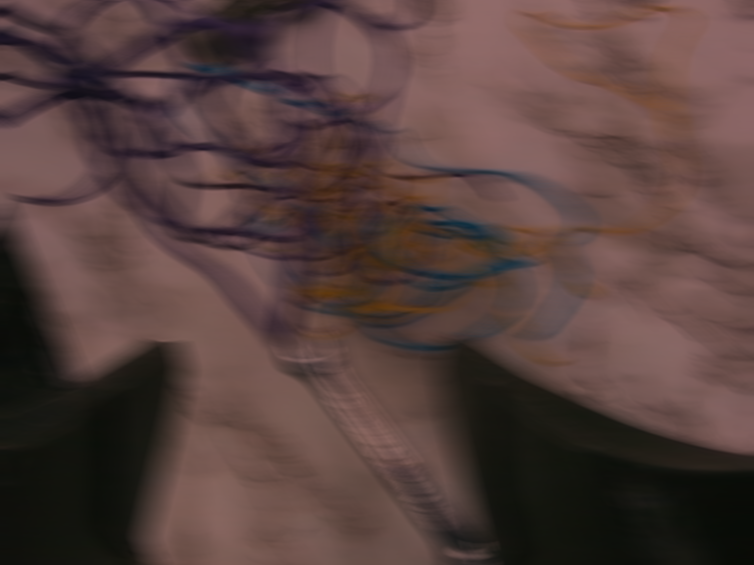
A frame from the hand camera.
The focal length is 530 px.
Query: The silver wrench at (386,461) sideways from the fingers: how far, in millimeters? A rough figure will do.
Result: right: 32
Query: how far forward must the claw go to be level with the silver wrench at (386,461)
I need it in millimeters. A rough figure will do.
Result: 9
